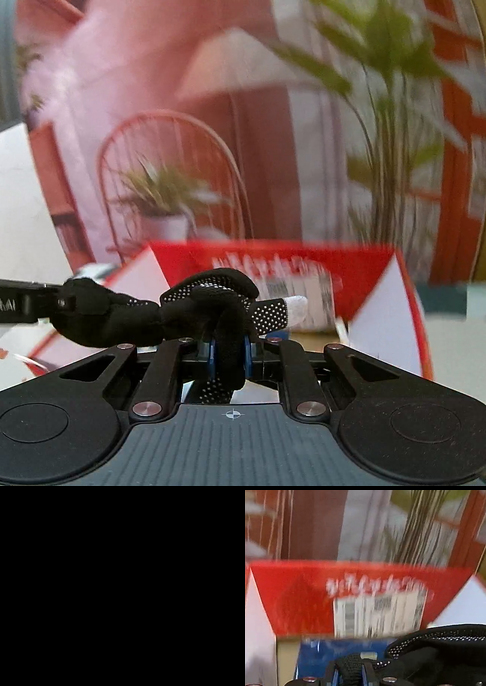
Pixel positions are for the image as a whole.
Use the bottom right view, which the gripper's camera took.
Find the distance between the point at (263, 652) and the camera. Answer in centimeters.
Approximately 25.0 centimeters
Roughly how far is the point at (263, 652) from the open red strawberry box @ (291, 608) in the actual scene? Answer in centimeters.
Approximately 7.4 centimeters
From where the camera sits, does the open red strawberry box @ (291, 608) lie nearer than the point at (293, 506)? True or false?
True
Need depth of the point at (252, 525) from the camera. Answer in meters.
Approximately 0.482 meters
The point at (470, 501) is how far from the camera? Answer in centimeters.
Approximately 55.3 centimeters
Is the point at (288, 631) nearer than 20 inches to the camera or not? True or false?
True
